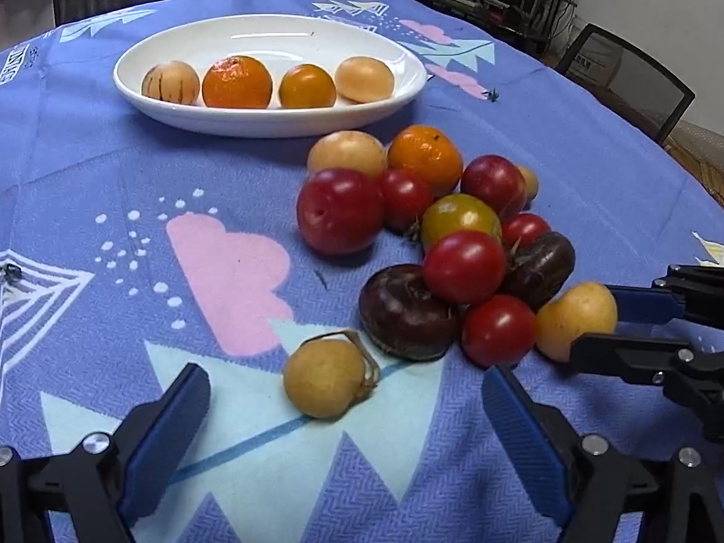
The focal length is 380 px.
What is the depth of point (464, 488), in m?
0.111
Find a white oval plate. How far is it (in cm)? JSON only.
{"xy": [281, 40], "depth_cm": 34.4}
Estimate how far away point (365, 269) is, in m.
0.174
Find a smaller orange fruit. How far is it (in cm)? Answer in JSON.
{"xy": [421, 148], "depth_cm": 19.6}
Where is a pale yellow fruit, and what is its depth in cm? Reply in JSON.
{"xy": [588, 308], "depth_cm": 12.8}
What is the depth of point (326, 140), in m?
0.186
